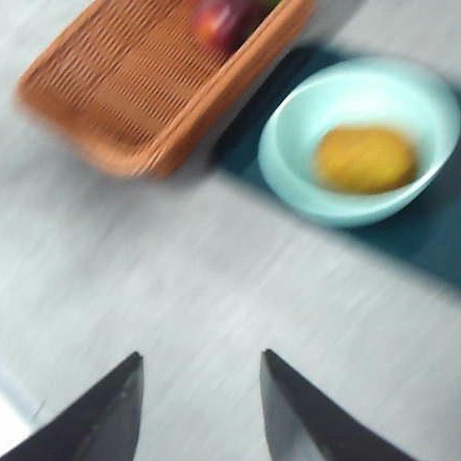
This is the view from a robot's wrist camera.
### The wicker basket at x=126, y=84, left or right of the fingertips, and how much? Use a full sentence.
Laterally, the wicker basket lies away from the gripper tips by 7.4 cm left.

### The bowl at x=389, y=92 closer than 18 cm to the fingertips? (Y/N)
N

### How far ahead of the fingertips is the wicker basket, measured along the gripper's pointing direction? Use a full sentence.
The fingertips would draw even with the wicker basket after a forward move of 40.7 cm.

